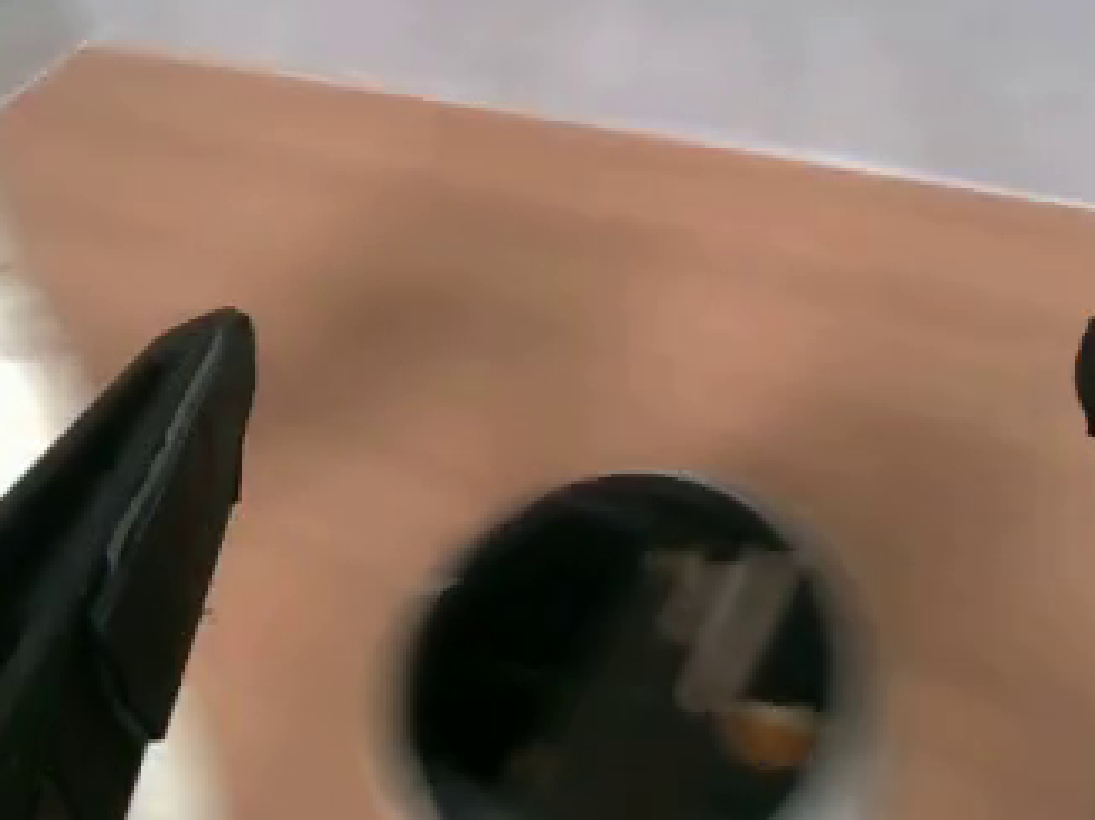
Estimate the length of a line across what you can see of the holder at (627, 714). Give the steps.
Physical size ~ 13.9 cm
Endpoints: (394, 714), (864, 714)
Apparent size = 864 - 394 = 470 px
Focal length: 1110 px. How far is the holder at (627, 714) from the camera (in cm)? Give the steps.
Depth = focal length * physical size / apparent size = 1110 * 13.9 / 470 = 32.8 cm
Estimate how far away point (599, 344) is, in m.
0.719
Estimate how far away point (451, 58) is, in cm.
91.4
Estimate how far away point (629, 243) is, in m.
0.783
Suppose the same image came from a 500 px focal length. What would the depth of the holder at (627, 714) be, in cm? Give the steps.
Depth = focal length * physical size / apparent size = 500 * 13.9 / 470 = 14.8 cm
